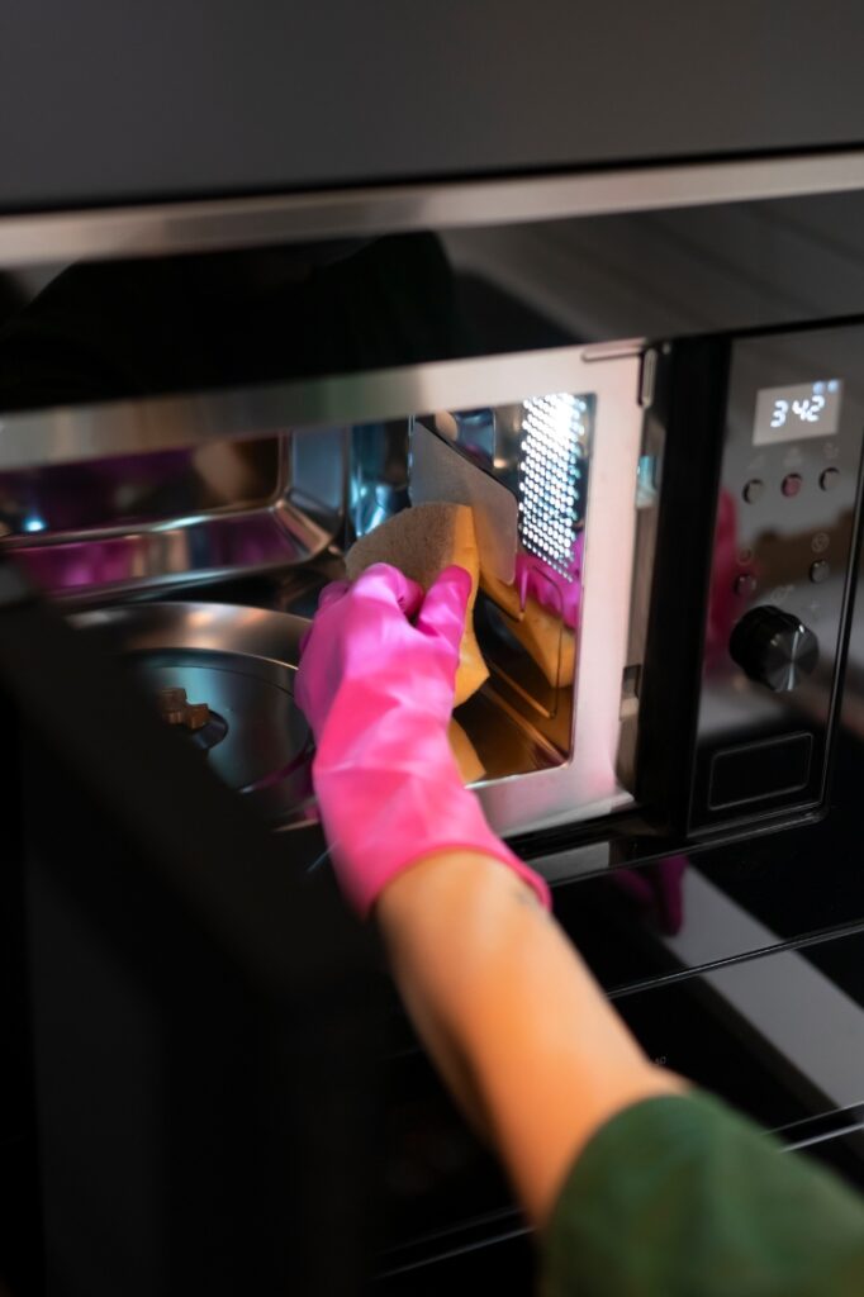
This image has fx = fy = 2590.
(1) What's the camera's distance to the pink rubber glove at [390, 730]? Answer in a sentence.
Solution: Relative to the camera, the pink rubber glove at [390, 730] sits at a depth of 1.47 meters.
